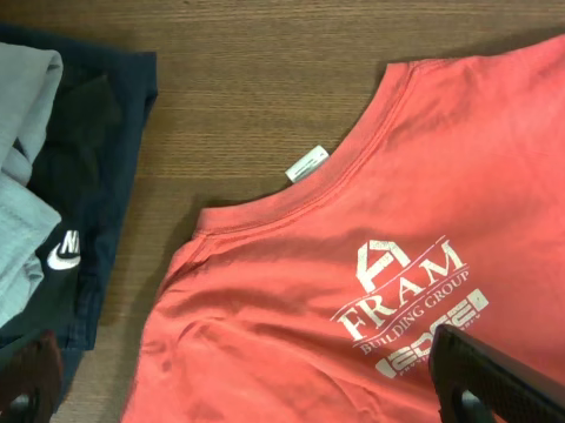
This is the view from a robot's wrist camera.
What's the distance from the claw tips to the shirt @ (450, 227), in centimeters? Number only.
23.9

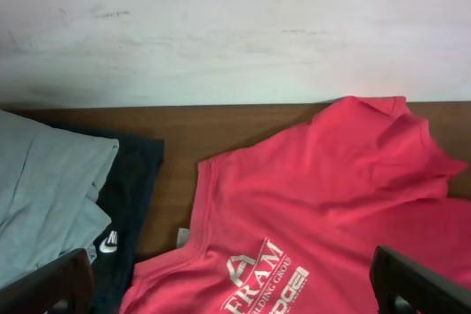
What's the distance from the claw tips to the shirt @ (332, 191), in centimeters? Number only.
32.9

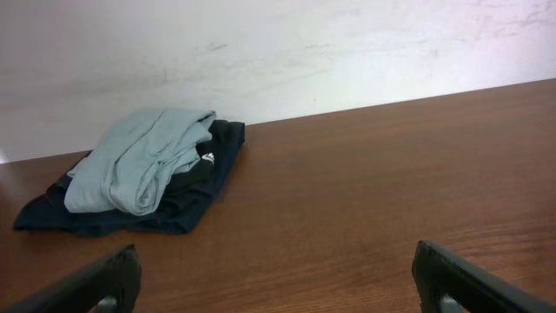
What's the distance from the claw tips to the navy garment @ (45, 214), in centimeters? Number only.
42.3

